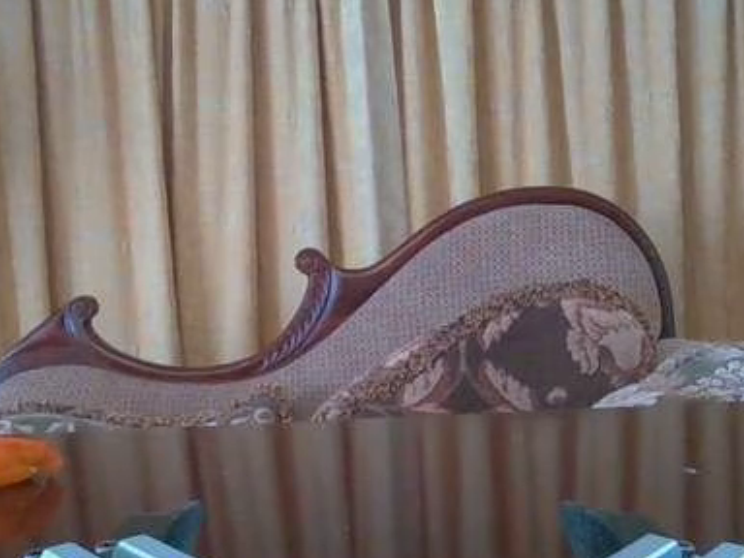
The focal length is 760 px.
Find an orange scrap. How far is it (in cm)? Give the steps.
Pixel: (4, 460)
Opposite edges: (5, 434), (5, 487)
Size in pixels = 487 - 434 = 53 px
Actual size: about 3.2 cm
Distance = focal length * actual size / size in pixels = 760 * 3.2 / 53 = 45.9 cm
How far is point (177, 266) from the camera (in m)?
2.312
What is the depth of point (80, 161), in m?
2.318
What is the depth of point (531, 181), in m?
2.260
